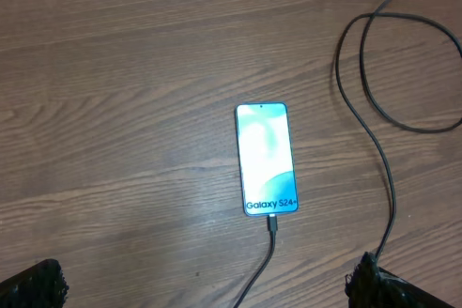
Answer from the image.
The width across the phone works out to 7.7 centimetres.
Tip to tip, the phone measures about 15.8 centimetres.
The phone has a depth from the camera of 42.6 centimetres.
